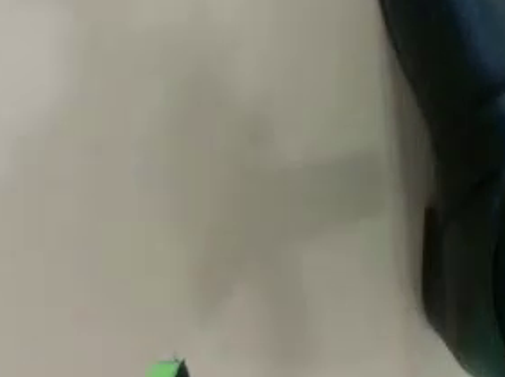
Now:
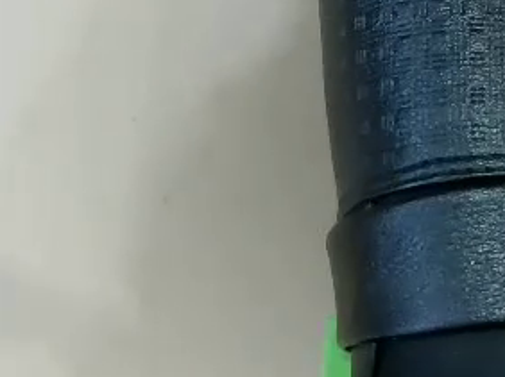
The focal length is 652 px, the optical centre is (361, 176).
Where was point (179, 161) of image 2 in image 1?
[257, 110]
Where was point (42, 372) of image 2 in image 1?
[115, 291]
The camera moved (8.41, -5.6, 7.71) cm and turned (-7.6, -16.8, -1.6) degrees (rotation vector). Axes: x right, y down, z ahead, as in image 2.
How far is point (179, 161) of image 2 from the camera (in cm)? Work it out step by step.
Match in image 1: (257, 110)
Lens distortion: small
With the camera's turn undone = (257, 110) rotated by (7.6, 16.8, 1.6) degrees = (453, 20)
Parallax in x = 453 − 179 = 274 px
Pixels from centre = 453 − 361 = 92 px
Depth = (focal length × move right − pixels from centre × move ahead) / parallax = (652 × 8.41 − 92 × 7.71) / 274 = (5483.32 − 709.32) / 274 = 4774 / 274 = 17.4 cm
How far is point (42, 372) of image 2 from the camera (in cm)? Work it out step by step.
Match in image 1: (115, 291)
Lens distortion: too large to triangulate
Depth by eye ≈ 19.5 cm
